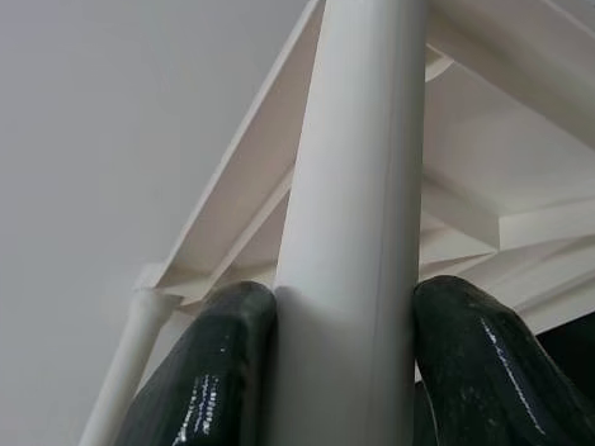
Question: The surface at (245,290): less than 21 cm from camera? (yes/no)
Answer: Yes

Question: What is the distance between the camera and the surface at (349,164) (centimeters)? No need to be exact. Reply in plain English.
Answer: 11 cm, roughly.

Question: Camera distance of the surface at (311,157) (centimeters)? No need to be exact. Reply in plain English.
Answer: Roughly 11 cm from the viewpoint.

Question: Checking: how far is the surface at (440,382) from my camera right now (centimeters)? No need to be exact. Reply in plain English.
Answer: The depth is 8 cm.

